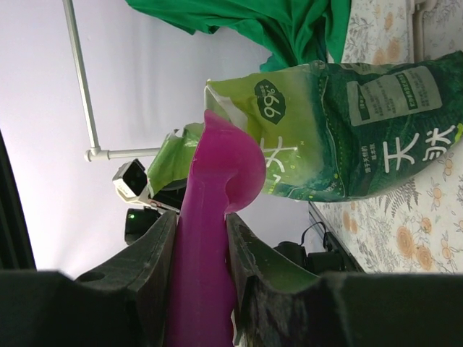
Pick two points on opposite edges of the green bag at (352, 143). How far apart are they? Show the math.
Physical size ≈ 12.7 cm
Endpoints: (338, 65), (362, 197)
Size in the image = √((362 - 338)² + (197 - 65)²) = 134 px
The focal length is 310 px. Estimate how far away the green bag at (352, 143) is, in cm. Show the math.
Depth = focal length × physical size / size in the image = 310 × 12.7 / 134 = 29.4 cm
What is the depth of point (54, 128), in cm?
93.4
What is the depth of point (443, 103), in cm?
25.6
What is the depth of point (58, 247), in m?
1.05
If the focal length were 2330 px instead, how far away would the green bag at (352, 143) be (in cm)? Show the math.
Depth = focal length × physical size / size in the image = 2330 × 12.7 / 134 = 220.8 cm
